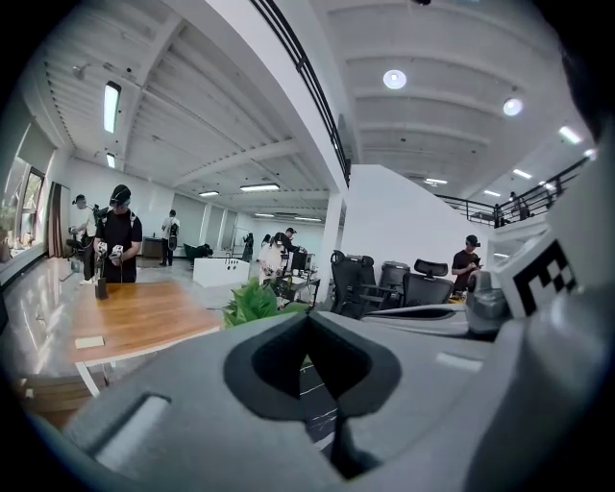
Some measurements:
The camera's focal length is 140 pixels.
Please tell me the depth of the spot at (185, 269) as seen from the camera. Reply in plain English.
It's about 3.63 meters away.

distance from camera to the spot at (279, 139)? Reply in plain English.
I'd say 1.88 meters.

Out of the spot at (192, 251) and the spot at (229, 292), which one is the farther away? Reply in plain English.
It would be the spot at (192, 251).

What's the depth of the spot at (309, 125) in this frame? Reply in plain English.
Close to 1.35 meters.

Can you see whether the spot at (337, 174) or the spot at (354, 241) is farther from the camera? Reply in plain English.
the spot at (354, 241)

